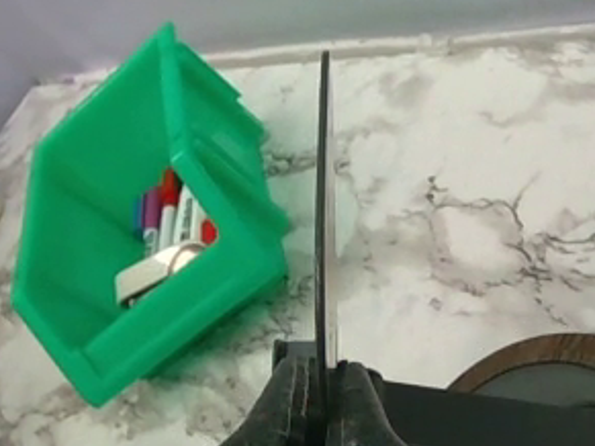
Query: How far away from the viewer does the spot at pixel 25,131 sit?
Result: 0.823 meters.
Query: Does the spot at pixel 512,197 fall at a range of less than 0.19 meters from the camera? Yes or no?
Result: No.
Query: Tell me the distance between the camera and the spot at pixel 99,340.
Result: 0.391 meters.
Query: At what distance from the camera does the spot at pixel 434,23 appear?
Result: 0.436 meters.
